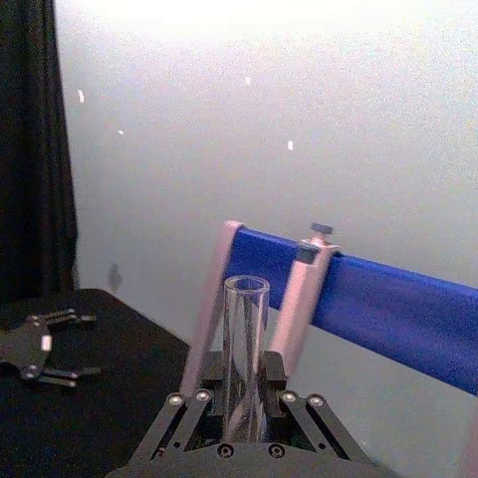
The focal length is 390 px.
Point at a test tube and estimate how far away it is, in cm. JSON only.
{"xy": [243, 349], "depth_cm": 14.0}
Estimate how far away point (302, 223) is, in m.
0.506
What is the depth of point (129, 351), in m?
0.687
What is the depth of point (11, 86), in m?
0.904
